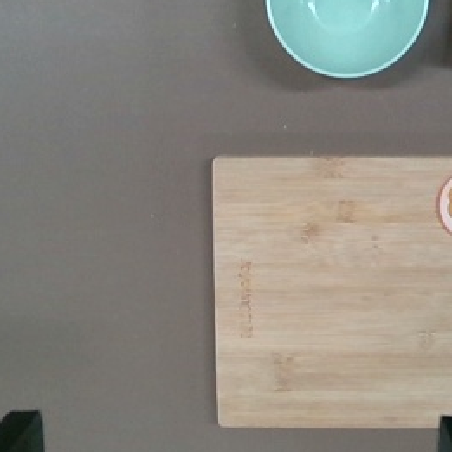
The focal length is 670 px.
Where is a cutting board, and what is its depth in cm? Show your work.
Location: (354, 310)
Endpoints: (412, 158), (412, 426)
Size in pixels = 426 - 158 = 268 px
Physical size ≈ 23.6 cm
Depth = focal length × physical size / size in pixels = 670 × 23.6 / 268 = 59.0 cm
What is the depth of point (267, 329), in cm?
57.4
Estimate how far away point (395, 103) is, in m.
0.556
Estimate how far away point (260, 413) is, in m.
0.586
